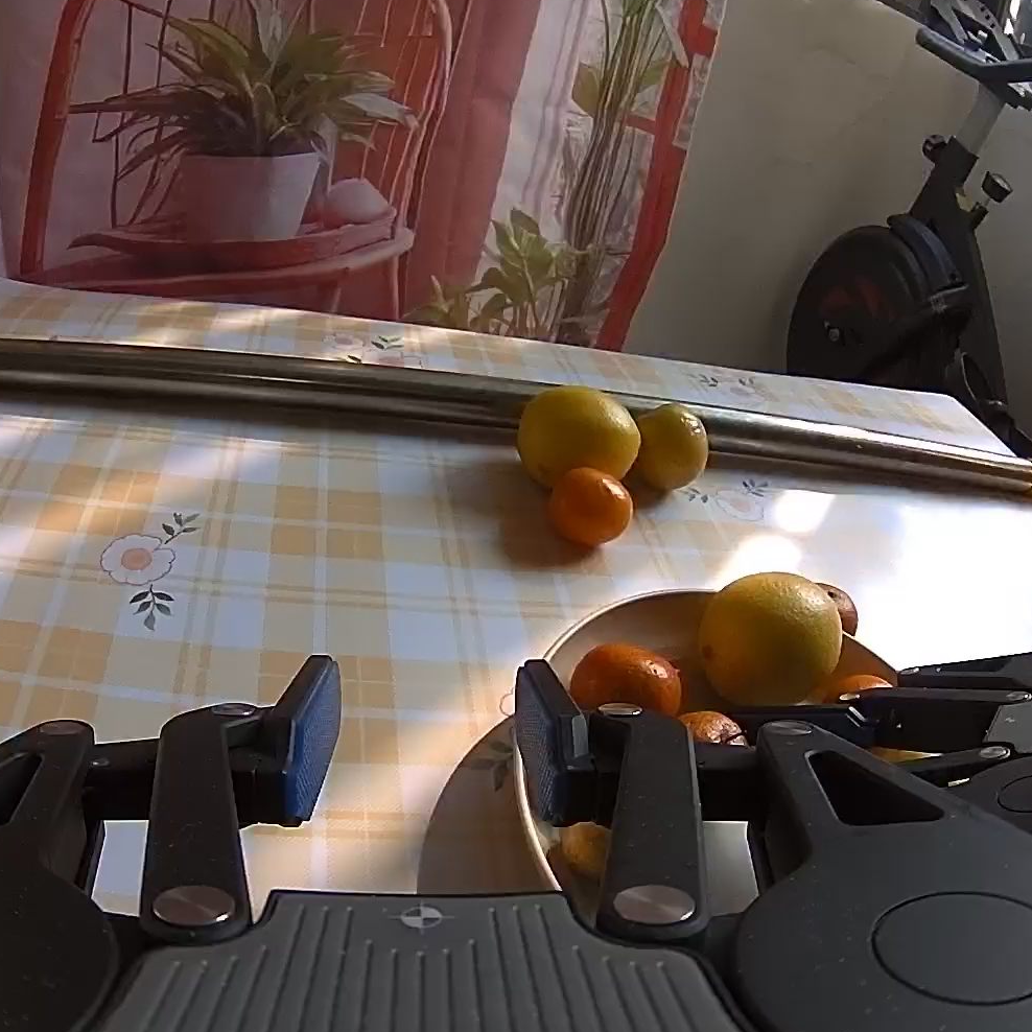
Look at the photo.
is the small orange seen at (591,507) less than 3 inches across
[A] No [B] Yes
B
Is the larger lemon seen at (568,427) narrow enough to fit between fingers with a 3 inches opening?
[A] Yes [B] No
A
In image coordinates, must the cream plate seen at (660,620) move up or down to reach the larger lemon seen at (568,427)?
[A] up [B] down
A
